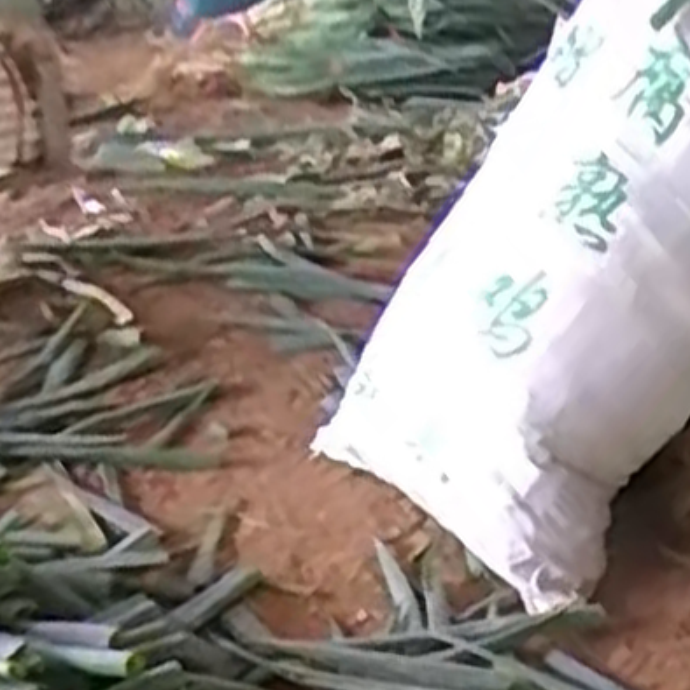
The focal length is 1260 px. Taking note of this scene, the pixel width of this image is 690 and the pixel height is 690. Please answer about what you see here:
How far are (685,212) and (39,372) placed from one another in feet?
3.102

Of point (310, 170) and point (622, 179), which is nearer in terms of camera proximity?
point (622, 179)

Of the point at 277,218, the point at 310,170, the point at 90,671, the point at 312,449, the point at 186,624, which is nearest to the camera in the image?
the point at 90,671

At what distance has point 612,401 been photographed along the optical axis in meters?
1.302

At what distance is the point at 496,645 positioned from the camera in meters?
1.248

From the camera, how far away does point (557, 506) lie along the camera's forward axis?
1288mm

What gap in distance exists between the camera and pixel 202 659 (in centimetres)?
116.6

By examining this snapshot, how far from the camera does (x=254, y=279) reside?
83.46 inches

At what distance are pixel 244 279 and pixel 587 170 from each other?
2.997ft

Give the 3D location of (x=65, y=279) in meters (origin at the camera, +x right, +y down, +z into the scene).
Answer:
(-0.454, -0.104, 2.132)

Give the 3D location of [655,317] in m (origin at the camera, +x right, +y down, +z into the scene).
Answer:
(0.327, -0.030, 1.309)

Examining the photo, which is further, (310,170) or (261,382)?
(310,170)

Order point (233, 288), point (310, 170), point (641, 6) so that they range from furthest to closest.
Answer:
point (310, 170)
point (233, 288)
point (641, 6)

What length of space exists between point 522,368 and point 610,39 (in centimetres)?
38.0

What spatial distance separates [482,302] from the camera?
1337 mm

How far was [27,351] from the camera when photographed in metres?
1.864

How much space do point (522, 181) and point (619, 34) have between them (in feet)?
0.634

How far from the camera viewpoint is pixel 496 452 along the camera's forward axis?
1.301 meters

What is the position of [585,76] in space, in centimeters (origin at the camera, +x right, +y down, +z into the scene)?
(26.3, -29.2, 138.6)

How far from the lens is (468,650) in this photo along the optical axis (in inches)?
48.39

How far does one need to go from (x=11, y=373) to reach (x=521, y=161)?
838mm

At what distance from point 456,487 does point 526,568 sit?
113 millimetres
